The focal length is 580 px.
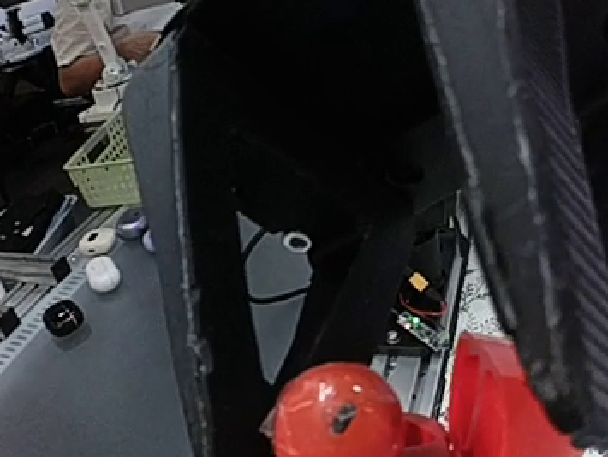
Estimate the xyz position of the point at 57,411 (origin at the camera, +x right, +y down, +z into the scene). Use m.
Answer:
(-0.242, 0.176, 0.517)

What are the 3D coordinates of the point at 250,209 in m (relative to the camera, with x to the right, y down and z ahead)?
(-0.010, -0.004, 0.114)

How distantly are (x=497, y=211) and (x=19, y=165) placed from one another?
411.3 centimetres

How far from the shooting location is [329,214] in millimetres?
113

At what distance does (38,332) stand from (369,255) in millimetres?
632

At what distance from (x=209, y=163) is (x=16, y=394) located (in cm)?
57.4

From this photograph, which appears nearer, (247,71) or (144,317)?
(247,71)

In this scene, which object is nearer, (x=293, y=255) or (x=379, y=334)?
(x=379, y=334)

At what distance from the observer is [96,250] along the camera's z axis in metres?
0.75

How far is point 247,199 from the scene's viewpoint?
0.11 metres

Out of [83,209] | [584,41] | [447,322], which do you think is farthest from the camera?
[83,209]

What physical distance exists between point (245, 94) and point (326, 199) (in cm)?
2.5

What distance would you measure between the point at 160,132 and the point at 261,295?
53.6cm

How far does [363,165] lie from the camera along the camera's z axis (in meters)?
0.12

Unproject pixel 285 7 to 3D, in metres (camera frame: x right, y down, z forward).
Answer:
(-0.004, -0.038, 0.096)

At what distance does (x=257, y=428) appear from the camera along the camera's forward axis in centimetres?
7.3

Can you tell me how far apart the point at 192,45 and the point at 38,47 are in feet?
12.49

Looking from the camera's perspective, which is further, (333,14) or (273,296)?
(273,296)

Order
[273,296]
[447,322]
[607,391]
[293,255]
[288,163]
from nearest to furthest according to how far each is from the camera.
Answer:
[607,391], [288,163], [447,322], [273,296], [293,255]

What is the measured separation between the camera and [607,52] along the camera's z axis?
0.08 meters

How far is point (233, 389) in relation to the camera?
2.88 inches

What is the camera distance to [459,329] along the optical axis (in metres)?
0.51

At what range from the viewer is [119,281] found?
0.69m
